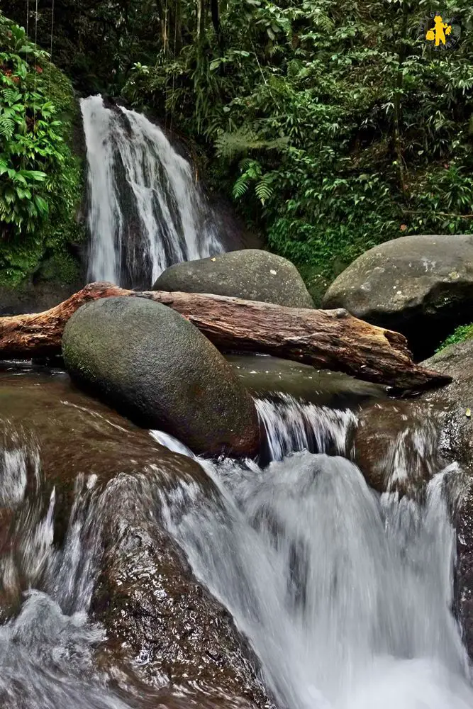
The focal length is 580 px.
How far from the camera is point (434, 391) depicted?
14.8 ft

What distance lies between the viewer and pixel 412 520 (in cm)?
362

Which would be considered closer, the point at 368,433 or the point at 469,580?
the point at 469,580

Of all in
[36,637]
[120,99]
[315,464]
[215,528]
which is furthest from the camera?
[120,99]

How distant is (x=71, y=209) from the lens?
866 centimetres

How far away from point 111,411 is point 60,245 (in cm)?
520

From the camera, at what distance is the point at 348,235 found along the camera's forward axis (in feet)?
31.1

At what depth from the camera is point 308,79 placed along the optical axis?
1081cm

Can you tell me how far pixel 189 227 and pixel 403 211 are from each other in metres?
3.43

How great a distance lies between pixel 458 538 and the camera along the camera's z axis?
11.2 ft

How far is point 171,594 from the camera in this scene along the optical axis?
2.42 metres

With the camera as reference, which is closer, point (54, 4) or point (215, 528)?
point (215, 528)

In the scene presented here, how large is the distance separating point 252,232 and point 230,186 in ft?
3.19

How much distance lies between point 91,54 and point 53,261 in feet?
21.8

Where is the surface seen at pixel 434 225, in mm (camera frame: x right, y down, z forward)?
(3032, -1983, 8867)

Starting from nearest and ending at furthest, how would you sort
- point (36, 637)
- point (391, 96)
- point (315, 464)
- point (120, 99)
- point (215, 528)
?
point (36, 637), point (215, 528), point (315, 464), point (391, 96), point (120, 99)

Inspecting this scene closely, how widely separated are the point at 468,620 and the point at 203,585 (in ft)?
5.25

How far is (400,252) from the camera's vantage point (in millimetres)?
6902

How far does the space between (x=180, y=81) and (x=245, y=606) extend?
1064 centimetres

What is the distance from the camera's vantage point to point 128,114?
1044cm

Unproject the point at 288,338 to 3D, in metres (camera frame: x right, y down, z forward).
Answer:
(0.44, -0.13, 4.89)

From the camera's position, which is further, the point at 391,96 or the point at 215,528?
the point at 391,96

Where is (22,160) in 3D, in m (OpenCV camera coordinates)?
(-2.96, -2.68, 7.99)
